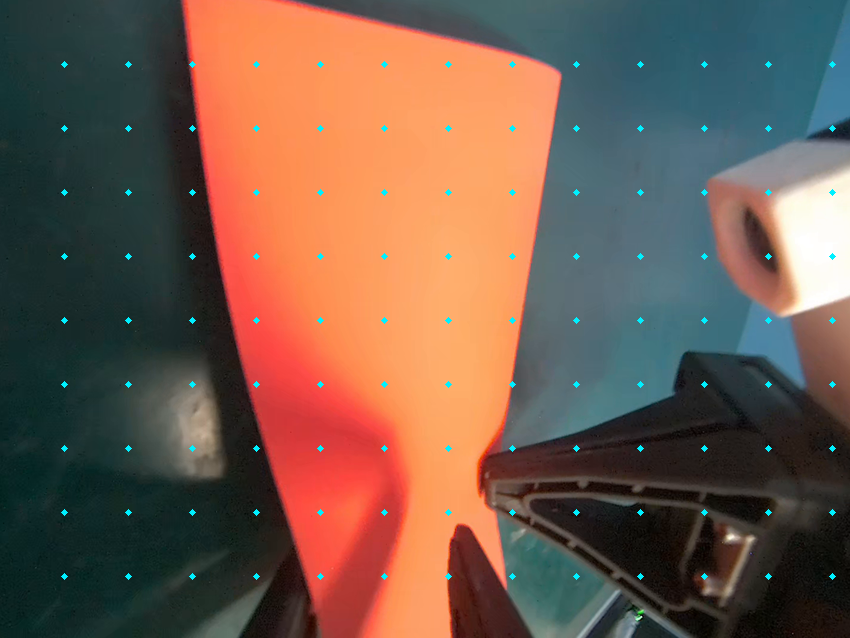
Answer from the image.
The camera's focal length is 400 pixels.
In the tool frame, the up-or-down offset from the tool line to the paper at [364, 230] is 2.5 inches up.
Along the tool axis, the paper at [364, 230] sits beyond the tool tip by 0.7 inches.
